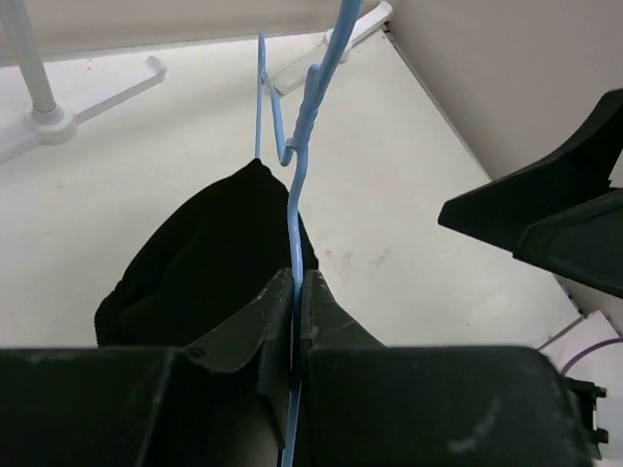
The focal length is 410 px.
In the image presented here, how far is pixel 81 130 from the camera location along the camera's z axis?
562mm

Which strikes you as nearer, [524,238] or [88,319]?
[524,238]

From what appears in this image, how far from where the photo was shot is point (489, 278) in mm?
659

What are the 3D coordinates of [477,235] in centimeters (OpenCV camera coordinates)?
(8.8, 0.1, 21.2)

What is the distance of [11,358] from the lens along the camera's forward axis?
33 millimetres

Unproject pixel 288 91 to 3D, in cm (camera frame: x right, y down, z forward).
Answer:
(-3.9, -24.7, 70.5)

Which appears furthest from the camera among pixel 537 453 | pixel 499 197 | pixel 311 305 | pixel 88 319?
pixel 88 319

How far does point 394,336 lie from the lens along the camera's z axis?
56.5cm

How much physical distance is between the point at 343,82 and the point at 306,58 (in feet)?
0.267

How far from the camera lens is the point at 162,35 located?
68.6 cm

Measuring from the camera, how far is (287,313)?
0.114m

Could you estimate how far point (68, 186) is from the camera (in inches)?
20.63

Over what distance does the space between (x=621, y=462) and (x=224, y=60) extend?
0.879 metres

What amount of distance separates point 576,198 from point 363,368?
0.741ft

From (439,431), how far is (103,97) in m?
0.656

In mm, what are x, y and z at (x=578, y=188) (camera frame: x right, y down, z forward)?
(141, -24, 209)

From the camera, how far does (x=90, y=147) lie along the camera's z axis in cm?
55.6

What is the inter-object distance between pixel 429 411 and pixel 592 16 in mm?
757

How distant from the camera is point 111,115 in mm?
586

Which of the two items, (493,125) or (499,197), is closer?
(499,197)

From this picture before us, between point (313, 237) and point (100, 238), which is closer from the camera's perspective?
point (100, 238)

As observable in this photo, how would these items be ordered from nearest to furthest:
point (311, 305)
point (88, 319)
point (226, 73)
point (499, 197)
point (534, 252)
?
1. point (311, 305)
2. point (534, 252)
3. point (499, 197)
4. point (88, 319)
5. point (226, 73)

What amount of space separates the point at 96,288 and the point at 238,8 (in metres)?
0.529
